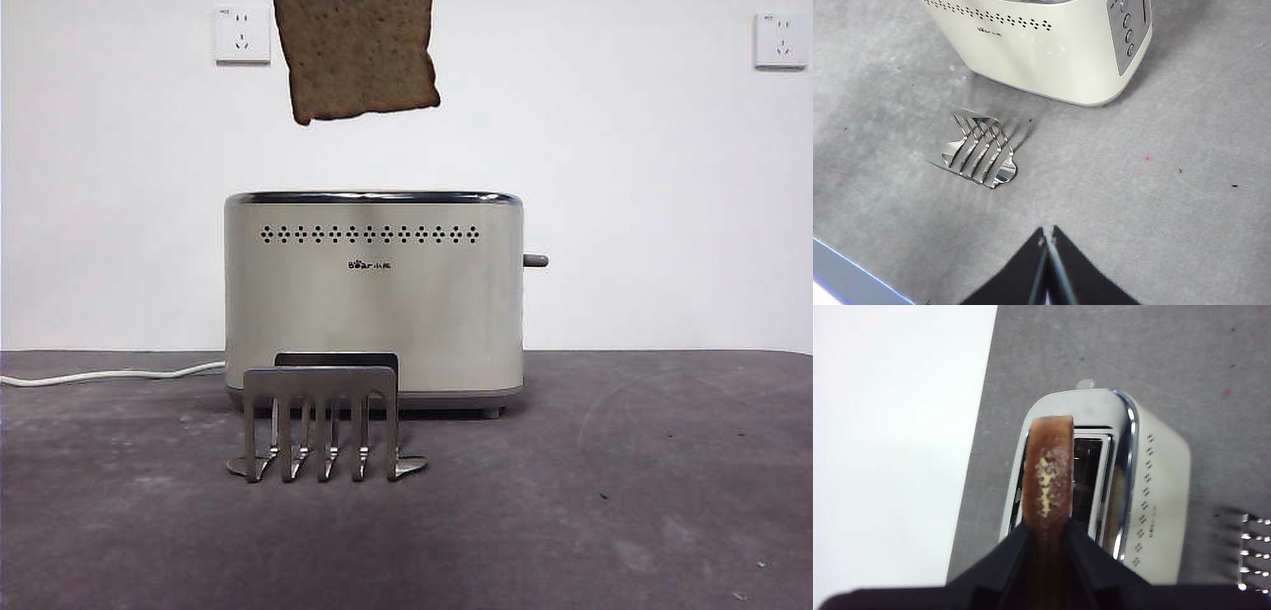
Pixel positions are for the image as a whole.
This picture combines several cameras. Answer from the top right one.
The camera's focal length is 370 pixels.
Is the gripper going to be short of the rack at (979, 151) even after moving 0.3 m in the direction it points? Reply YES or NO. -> YES
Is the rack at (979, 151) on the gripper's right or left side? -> left
